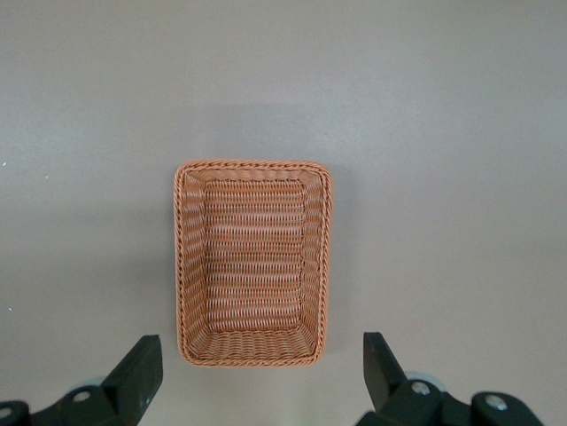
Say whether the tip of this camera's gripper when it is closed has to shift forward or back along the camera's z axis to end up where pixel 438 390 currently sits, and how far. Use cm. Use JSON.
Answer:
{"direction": "back", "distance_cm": 6.0}

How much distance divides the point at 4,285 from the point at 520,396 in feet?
3.21

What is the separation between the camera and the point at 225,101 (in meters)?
0.56

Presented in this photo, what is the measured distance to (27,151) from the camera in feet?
1.85

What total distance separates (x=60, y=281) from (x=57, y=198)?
147 mm

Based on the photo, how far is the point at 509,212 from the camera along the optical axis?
60.5 centimetres

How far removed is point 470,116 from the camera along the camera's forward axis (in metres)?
0.58

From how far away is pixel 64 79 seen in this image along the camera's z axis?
1.799 feet

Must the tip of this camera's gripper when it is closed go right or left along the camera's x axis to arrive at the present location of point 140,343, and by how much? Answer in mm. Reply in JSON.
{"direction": "left", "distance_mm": 48}

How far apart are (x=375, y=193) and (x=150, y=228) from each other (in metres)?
0.39

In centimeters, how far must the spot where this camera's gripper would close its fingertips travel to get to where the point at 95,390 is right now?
7.6

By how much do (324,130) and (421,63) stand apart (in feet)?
0.63

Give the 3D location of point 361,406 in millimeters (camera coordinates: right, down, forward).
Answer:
(146, 369, 653)

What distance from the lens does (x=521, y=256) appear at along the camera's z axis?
2.028 ft

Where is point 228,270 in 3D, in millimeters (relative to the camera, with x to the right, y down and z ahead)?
(-101, 98, 604)

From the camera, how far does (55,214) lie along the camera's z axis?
1.905 feet

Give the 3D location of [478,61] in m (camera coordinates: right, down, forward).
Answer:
(0.321, -0.253, 0.564)

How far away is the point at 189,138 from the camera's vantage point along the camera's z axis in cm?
56.9

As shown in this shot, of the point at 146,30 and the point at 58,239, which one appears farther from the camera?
the point at 58,239

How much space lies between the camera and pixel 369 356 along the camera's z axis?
0.445ft

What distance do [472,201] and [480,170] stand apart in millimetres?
54

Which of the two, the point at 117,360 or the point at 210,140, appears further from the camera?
the point at 117,360

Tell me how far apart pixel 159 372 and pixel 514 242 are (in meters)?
0.66

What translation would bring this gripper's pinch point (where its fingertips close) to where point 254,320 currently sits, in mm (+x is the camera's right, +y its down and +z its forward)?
(-45, 132, 455)

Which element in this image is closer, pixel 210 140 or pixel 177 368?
pixel 210 140
